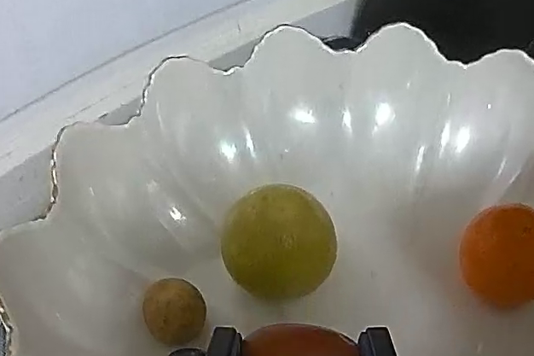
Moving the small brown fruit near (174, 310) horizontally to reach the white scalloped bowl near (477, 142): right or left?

Right

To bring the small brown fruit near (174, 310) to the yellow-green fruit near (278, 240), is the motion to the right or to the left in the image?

Right

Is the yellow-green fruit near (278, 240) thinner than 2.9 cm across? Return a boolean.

False

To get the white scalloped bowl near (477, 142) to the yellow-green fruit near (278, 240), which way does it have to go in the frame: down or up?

Down

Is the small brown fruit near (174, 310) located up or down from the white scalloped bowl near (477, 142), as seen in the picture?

Down

